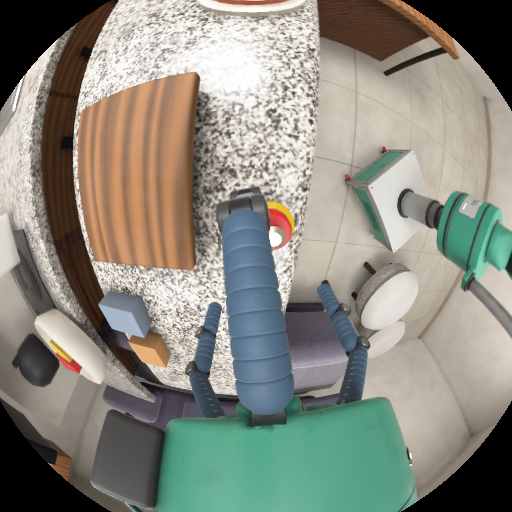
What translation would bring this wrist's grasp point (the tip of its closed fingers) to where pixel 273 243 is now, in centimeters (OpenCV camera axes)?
(1.2, -3.0, 2.2)

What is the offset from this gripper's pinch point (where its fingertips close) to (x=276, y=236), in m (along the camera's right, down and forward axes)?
(0.015, -0.038, 0.018)

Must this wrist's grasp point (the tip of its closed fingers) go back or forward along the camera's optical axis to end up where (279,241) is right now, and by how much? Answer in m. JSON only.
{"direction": "forward", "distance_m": 0.021}

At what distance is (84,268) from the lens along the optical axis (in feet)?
2.139

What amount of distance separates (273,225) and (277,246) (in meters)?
0.024

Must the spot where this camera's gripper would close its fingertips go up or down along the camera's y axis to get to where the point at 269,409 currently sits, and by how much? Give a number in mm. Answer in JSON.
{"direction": "down", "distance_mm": 21}

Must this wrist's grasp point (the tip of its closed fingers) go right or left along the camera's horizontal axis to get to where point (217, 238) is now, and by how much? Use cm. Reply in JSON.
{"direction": "left", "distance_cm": 6.4}

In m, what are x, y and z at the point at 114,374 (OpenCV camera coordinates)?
(-0.837, 0.701, 0.638)

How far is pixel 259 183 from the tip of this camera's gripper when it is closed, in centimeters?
11.9

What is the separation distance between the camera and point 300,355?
81.8 cm

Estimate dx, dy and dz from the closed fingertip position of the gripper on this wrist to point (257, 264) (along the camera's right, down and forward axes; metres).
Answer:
(-0.007, -0.014, -0.128)

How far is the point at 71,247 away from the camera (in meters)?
0.548

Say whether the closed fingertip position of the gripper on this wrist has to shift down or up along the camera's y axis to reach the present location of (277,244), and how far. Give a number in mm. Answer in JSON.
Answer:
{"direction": "up", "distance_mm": 29}

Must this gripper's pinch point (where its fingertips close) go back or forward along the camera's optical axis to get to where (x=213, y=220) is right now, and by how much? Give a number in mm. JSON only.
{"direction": "forward", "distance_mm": 65}

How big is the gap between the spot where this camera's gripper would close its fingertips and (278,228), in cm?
5.3

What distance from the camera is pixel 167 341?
0.378m

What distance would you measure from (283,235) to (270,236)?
0.050 ft

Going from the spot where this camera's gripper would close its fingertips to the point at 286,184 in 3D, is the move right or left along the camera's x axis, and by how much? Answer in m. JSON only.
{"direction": "right", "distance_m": 0.033}

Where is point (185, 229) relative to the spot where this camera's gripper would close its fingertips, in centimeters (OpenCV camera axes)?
(-9.3, -4.8, 2.7)

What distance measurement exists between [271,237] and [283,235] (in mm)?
14
